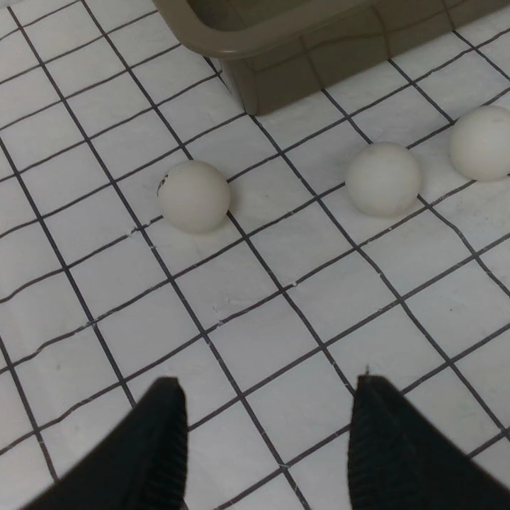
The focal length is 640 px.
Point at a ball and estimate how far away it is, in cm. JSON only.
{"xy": [192, 192], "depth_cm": 33.6}
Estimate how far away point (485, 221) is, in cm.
35.0
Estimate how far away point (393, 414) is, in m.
0.098
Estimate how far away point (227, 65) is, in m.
0.340
